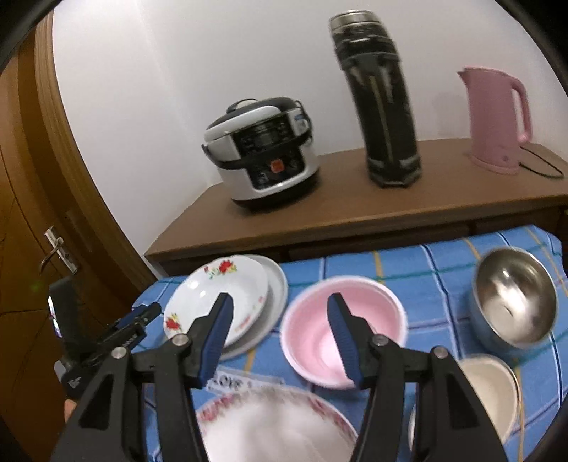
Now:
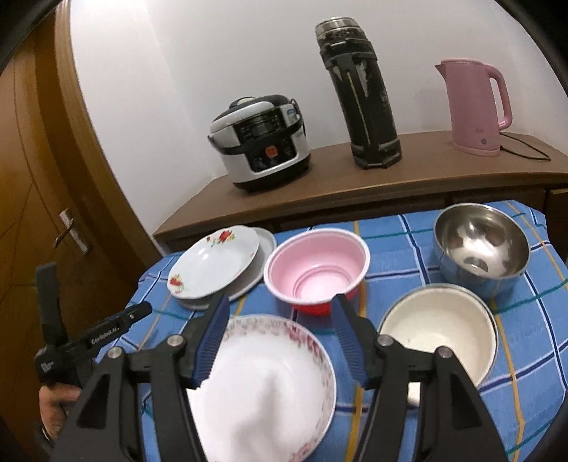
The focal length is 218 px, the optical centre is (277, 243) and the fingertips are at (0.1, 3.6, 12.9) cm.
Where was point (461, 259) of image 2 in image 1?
[494, 316]
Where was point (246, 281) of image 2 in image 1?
[255, 331]
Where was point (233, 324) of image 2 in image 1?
[246, 391]
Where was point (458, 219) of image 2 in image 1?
[494, 265]
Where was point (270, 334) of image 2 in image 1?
[290, 403]
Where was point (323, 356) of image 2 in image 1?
[350, 431]
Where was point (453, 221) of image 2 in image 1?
[489, 268]
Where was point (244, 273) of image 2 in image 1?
[252, 326]
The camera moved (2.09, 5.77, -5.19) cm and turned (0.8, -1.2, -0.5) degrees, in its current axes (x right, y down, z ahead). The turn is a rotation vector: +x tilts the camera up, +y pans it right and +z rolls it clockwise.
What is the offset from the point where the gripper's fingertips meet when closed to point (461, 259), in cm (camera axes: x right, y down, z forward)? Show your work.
Match in image 1: (494, 316)
Lens distortion: too large to triangulate
Depth ≈ 18.0 cm
Right of the camera ≈ 20.8 cm
Down from the camera ≈ 1.9 cm
From the fingertips = (right, down, depth) - fingertips = (20.8, 1.9, 18.0) - (0.1, 3.6, 12.9) = (20.7, -1.7, 5.1) cm
Between the fingers? no
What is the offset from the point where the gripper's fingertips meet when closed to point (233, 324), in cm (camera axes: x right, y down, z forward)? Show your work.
Match in image 1: (246, 391)
Lens distortion: too large to triangulate
Depth ≈ 22.4 cm
Right of the camera ≈ -4.9 cm
Down from the camera ≈ 9.0 cm
From the fingertips = (right, down, depth) - fingertips = (-4.9, 9.0, 22.4) - (0.1, 3.6, 12.9) = (-5.0, 5.4, 9.5) cm
Between the fingers? no
